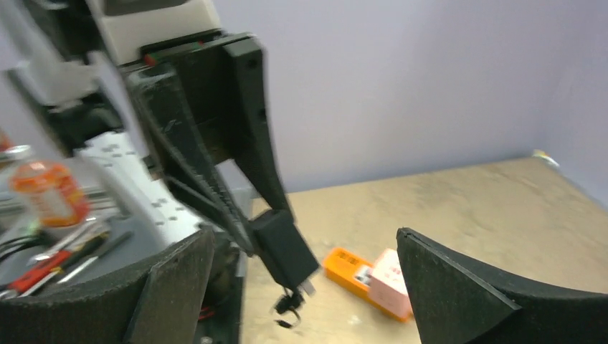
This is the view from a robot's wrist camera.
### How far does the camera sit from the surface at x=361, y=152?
74.8 centimetres

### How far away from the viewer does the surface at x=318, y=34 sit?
58.9 centimetres

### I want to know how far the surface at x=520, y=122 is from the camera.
74.1 centimetres

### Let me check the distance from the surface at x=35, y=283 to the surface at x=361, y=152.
71.2 centimetres

